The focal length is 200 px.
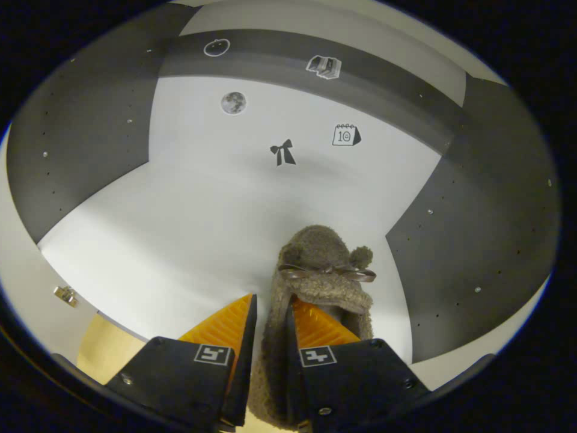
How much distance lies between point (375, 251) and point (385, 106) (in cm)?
26.1

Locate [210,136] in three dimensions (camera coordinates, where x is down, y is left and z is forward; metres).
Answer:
(-0.148, 0.122, 0.266)

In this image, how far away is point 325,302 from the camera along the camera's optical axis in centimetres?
10.8

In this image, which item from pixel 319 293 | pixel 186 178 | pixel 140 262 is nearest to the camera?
pixel 319 293

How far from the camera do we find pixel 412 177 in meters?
0.261

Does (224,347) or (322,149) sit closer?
(224,347)

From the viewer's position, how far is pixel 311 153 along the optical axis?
27.1cm

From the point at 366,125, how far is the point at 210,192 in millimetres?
264

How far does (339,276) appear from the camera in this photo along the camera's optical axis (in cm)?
11.8

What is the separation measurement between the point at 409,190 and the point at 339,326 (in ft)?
0.921

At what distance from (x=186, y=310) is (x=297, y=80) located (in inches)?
12.98

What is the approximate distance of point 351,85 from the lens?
0.192 meters

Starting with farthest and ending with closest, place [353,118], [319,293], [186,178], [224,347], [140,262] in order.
1. [186,178]
2. [353,118]
3. [140,262]
4. [319,293]
5. [224,347]

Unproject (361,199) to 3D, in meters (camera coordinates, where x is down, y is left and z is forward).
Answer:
(-0.033, -0.123, 0.306)

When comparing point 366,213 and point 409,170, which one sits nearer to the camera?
point 409,170

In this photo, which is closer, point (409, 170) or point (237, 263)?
point (237, 263)

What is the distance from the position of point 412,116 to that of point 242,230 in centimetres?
31.1

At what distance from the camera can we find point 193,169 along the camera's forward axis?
0.309 meters

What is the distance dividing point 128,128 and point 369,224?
1.513ft

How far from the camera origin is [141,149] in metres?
0.255

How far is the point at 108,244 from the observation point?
0.487 ft

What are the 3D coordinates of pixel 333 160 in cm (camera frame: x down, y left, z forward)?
(-9.5, -6.9, 27.3)

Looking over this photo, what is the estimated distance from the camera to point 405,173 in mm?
260
